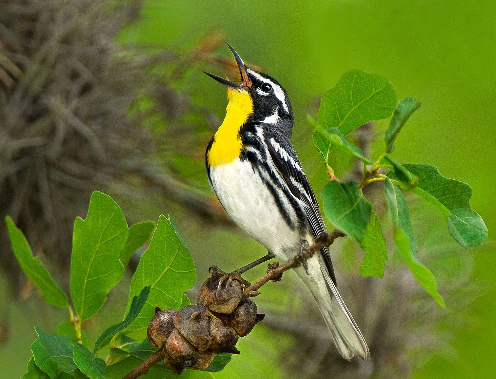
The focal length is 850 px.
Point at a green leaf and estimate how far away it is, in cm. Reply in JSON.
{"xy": [97, 254], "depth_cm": 28.6}
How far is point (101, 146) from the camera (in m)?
0.420
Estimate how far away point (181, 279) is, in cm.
28.0
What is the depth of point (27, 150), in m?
0.415
